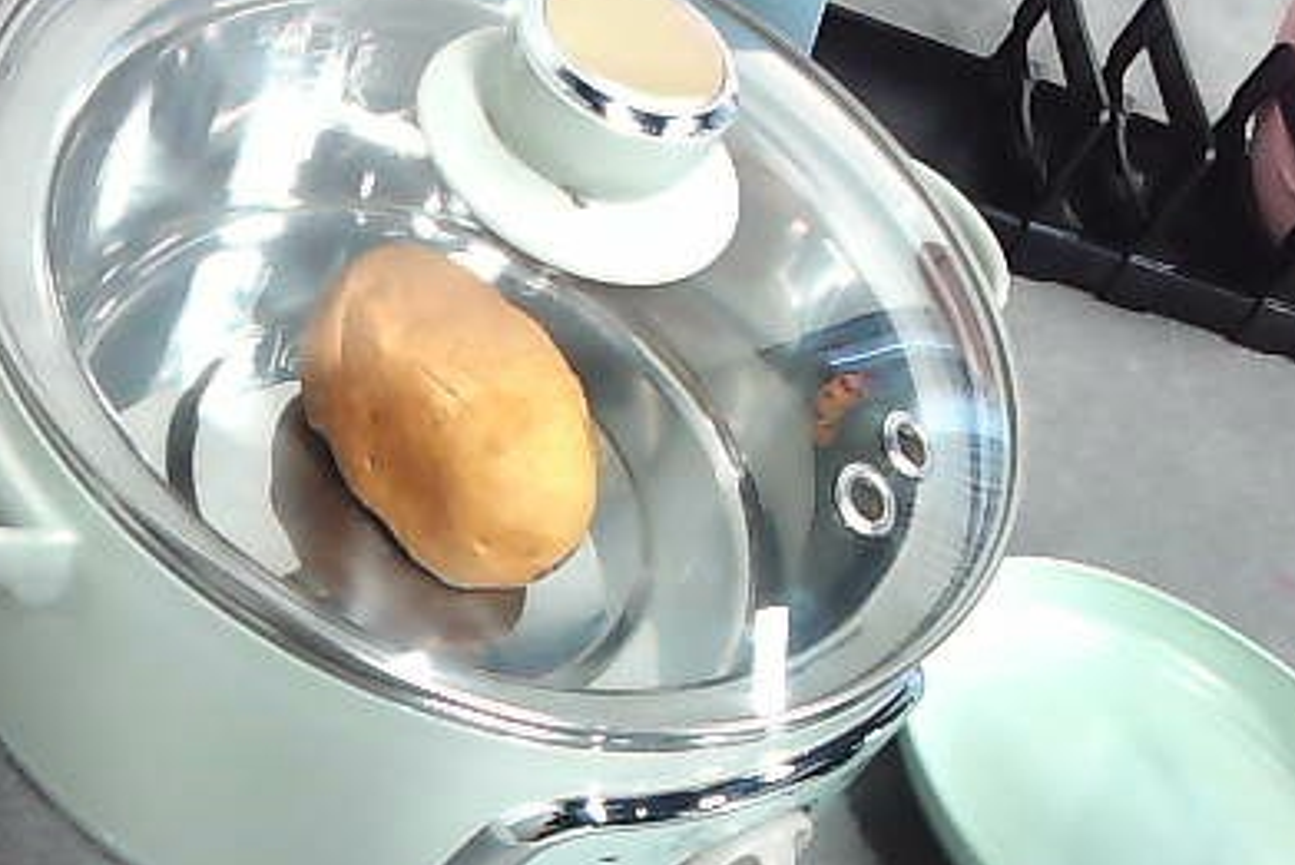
The estimated width of the orange-brown oval potato seen at (445,399) is 0.09 meters.
From the camera's viewpoint, the farther of the green plate seen at (1121,767) and the orange-brown oval potato seen at (445,399) is the green plate.
The straight-line distance between the green plate seen at (1121,767) and the orange-brown oval potato seen at (445,399) is 0.29 meters.
